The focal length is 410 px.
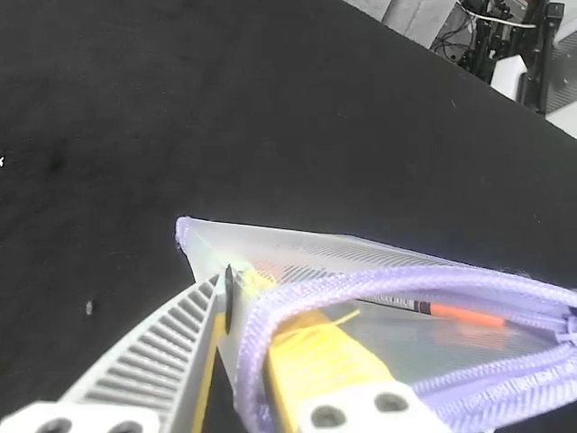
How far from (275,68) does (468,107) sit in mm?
186

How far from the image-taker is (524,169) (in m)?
0.379

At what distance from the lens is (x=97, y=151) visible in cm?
30.8

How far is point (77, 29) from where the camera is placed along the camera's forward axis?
13.06 inches

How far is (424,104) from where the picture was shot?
1.248 feet

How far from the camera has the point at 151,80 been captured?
33.3 cm

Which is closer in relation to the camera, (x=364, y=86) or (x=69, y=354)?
(x=69, y=354)

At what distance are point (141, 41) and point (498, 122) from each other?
330 millimetres

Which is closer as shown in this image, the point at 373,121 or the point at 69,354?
the point at 69,354

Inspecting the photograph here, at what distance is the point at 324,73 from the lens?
368 millimetres

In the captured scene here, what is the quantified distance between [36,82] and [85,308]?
0.586ft

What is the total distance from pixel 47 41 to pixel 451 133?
35.1 cm

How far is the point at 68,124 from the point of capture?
0.309 metres

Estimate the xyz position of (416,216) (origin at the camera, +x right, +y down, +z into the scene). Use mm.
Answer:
(108, -2, 344)

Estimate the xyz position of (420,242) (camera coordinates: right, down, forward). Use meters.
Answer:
(0.108, 0.020, 0.336)

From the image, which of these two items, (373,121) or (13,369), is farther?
(373,121)

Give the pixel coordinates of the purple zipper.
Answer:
(406, 290)

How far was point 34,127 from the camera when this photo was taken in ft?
0.995
